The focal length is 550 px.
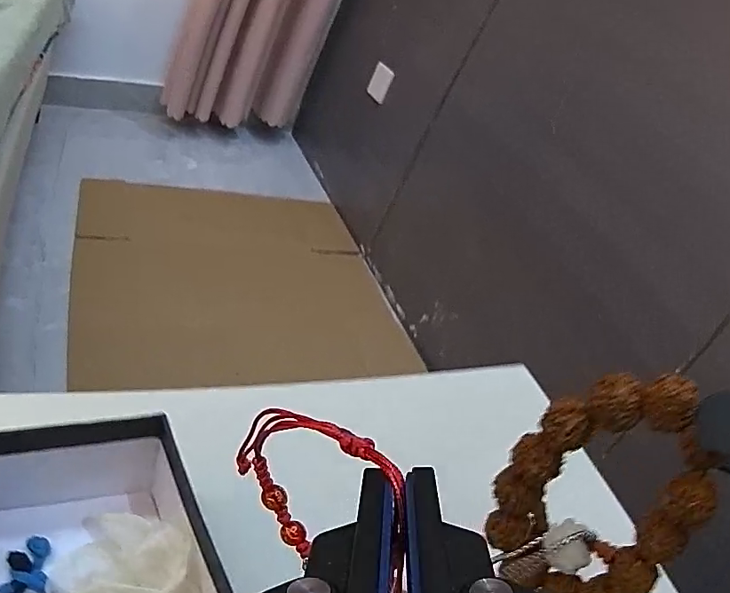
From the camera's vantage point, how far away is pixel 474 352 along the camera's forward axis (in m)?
0.99

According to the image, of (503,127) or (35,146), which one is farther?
(35,146)

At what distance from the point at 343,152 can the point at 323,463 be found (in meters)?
1.26

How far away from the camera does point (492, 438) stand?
1.156 feet

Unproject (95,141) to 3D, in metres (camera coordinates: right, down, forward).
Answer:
(-0.734, -0.433, 1.321)

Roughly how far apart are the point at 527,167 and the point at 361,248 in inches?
21.34

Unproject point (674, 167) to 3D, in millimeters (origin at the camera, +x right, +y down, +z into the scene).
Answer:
(422, -187, 654)

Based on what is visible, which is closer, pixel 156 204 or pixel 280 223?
pixel 156 204

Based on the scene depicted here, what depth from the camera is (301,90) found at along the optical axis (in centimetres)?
161.9

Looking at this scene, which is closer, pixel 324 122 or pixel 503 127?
pixel 503 127

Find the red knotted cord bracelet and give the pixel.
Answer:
(293, 481)

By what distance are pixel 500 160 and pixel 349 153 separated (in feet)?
1.86

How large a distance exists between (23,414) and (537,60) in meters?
0.93

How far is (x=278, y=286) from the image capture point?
1.13 metres

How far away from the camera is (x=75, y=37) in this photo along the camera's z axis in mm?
1305

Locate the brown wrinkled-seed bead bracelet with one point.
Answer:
(604, 494)

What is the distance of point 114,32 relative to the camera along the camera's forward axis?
1.35 m

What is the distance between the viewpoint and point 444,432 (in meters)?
0.34

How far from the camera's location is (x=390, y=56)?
1.28 meters
